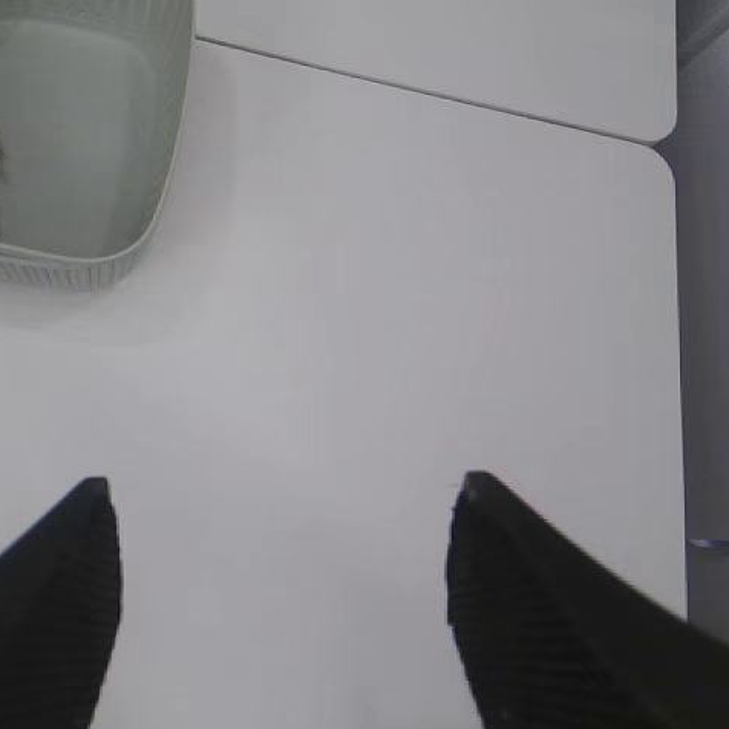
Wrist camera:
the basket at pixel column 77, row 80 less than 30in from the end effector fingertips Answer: Yes
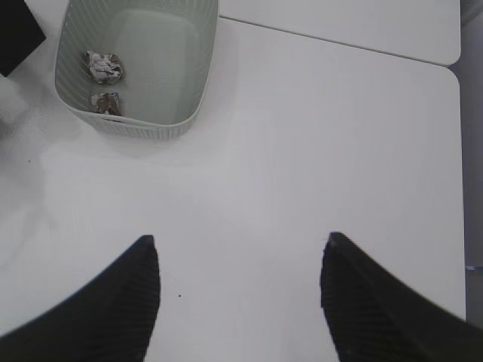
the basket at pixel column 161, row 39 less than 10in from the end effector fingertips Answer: No
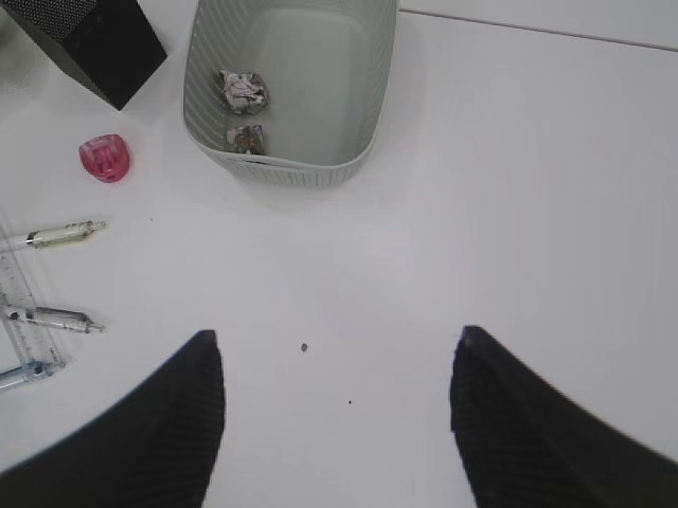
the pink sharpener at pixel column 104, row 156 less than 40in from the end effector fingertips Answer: Yes
